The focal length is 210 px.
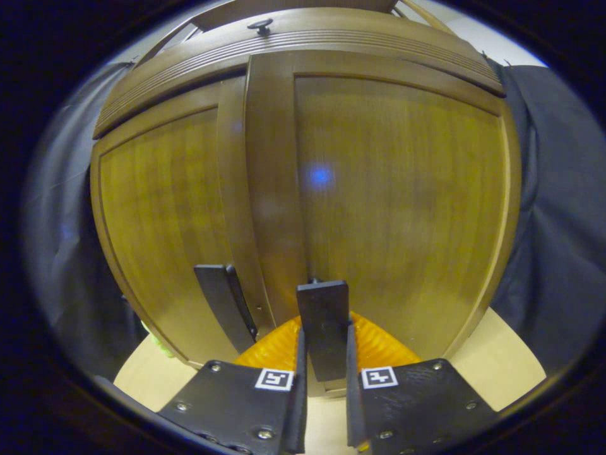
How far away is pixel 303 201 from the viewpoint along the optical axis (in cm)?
10.8

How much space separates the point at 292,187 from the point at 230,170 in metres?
0.04

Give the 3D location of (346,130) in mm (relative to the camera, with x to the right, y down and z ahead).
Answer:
(22, -58, 94)

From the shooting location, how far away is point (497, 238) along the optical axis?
4.21 inches

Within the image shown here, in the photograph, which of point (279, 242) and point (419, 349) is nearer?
point (279, 242)

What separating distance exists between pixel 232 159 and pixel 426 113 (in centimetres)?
11.5

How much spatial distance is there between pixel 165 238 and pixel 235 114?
0.367 ft

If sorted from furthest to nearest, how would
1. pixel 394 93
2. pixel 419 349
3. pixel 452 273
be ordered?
pixel 419 349 → pixel 452 273 → pixel 394 93

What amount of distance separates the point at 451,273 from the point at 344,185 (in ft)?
0.37

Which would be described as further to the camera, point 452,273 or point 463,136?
point 452,273

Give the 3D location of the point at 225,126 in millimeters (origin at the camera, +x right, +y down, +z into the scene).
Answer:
(-44, -62, 93)

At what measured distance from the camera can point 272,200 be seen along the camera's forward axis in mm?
105

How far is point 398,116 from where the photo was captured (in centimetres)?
8.8

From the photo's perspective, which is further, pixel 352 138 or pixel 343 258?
pixel 343 258

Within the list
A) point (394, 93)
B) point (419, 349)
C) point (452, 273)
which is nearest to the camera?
point (394, 93)

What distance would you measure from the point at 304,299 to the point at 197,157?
113 millimetres

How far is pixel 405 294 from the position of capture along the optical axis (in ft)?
0.42

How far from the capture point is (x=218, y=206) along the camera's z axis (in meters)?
0.12

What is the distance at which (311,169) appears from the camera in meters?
0.10

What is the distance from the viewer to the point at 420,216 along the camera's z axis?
0.11 m

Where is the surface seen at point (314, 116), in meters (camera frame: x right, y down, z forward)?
(0.004, -0.067, 0.093)

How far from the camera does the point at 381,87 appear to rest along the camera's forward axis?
0.273ft

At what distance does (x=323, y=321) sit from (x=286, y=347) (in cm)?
2.7
